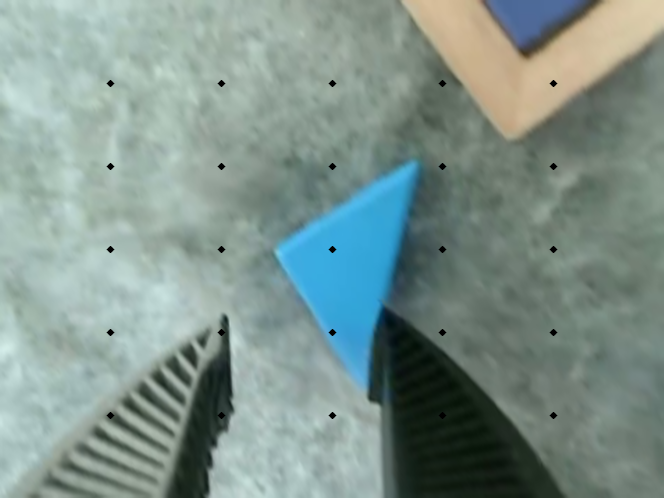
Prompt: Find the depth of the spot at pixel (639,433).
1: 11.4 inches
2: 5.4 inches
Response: 2: 5.4 inches

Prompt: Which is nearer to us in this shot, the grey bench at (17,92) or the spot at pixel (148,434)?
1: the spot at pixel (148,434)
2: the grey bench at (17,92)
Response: 1: the spot at pixel (148,434)

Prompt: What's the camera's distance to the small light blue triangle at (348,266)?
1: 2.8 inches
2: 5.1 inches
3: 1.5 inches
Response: 2: 5.1 inches

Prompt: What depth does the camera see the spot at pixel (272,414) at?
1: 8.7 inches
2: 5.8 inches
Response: 2: 5.8 inches

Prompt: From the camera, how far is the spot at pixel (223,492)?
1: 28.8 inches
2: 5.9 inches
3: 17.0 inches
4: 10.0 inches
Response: 2: 5.9 inches

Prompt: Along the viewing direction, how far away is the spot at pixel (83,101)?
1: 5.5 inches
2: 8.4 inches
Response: 1: 5.5 inches

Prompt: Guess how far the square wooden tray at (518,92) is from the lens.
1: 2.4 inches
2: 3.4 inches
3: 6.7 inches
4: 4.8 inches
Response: 4: 4.8 inches

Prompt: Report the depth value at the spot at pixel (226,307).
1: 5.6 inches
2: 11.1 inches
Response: 1: 5.6 inches

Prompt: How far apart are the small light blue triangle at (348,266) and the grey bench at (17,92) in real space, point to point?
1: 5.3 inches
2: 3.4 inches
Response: 2: 3.4 inches

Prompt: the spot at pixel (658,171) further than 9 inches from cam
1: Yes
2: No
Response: 2: No

